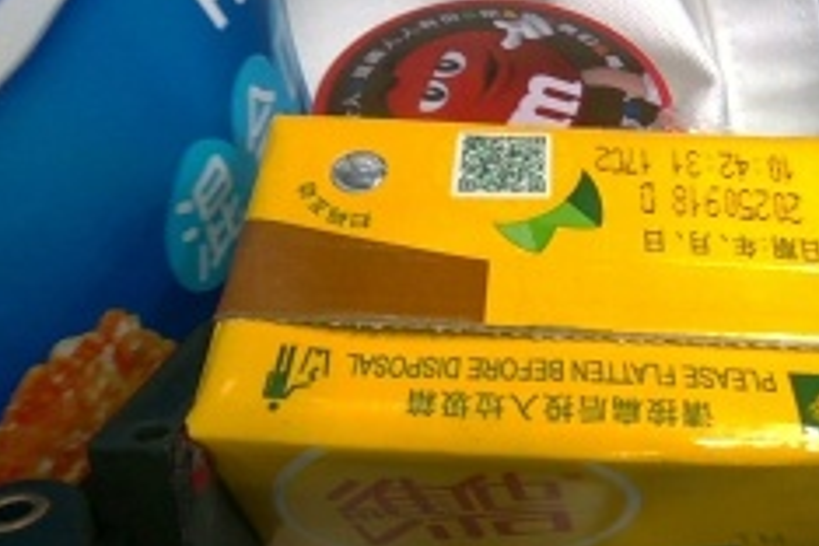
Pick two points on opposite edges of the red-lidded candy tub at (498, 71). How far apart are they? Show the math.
Real size ~ 5.8 cm
Opposite edges: (340, 52), (655, 67)
Apparent size = sqrt((655 - 340)**2 + (67 - 52)**2) = 315 px
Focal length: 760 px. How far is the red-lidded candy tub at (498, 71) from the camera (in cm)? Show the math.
Distance = focal length * real size / apparent size = 760 * 5.8 / 315 = 14.0 cm
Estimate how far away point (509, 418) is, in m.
0.059
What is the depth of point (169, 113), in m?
0.077
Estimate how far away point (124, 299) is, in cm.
7.3
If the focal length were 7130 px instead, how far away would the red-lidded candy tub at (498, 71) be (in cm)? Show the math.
Distance = focal length * real size / apparent size = 7130 * 5.8 / 315 = 131.3 cm
